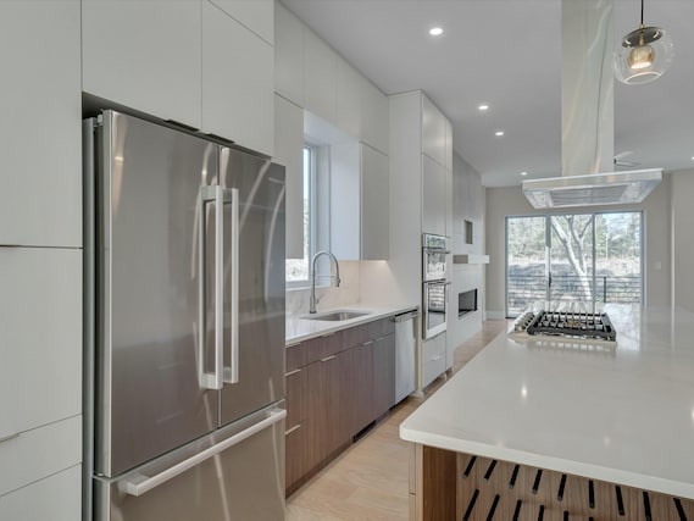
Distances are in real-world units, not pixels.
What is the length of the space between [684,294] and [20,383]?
30.2 ft

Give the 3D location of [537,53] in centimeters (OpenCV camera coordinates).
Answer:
(143, -156, 327)

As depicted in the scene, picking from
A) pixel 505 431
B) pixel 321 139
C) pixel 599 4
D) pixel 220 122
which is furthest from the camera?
pixel 321 139

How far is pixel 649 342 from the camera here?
7.05 ft

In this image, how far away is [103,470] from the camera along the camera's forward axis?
123cm

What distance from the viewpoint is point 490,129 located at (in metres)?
5.24

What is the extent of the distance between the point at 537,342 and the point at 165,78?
76.9 inches

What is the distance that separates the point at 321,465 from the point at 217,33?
7.69ft

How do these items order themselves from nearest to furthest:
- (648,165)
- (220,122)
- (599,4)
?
(220,122)
(599,4)
(648,165)

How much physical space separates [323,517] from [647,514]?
4.86 feet

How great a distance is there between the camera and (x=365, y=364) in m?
3.09

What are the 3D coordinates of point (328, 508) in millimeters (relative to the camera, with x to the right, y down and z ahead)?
(-93, 1263, 2225)

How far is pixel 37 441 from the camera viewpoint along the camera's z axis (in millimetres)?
1104

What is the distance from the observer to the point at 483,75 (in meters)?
3.67

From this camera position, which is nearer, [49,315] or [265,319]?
[49,315]

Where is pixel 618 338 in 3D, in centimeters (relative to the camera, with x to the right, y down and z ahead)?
(141, 40, 225)

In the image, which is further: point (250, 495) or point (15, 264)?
point (250, 495)

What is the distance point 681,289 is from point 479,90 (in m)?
6.08

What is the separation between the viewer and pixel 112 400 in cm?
123

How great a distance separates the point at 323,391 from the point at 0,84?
2.08 metres

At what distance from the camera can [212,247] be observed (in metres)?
1.51

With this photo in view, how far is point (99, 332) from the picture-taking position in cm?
124

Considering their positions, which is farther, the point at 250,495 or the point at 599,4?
the point at 599,4
